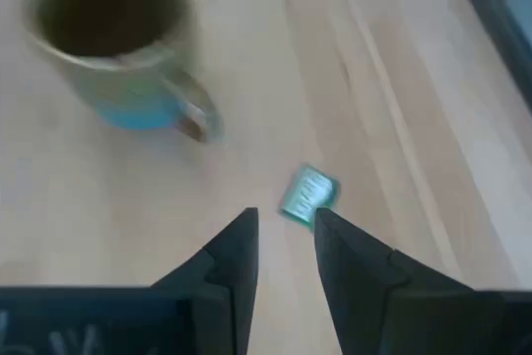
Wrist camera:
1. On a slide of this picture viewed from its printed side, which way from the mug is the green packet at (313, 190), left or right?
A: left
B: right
B
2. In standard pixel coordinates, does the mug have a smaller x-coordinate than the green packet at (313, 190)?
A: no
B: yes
B
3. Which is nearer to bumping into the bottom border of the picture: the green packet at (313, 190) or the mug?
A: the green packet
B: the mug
A
